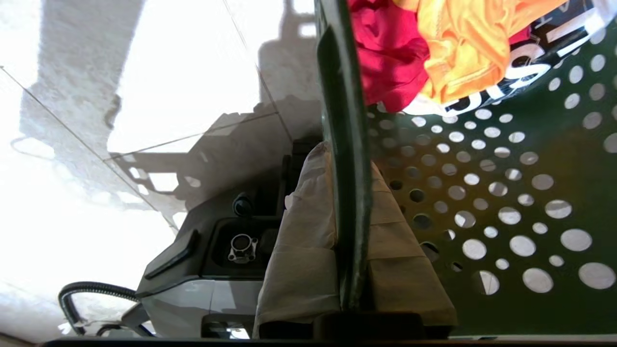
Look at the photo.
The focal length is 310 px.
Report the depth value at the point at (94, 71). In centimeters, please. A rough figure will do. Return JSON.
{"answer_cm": 44}

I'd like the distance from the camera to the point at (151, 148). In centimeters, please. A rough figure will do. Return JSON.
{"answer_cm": 53}

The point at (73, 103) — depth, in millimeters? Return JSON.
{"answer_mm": 471}

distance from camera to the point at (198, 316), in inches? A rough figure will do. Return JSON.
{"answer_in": 15}

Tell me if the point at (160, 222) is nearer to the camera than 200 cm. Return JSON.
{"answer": true}

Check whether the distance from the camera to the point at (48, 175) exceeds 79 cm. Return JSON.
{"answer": false}

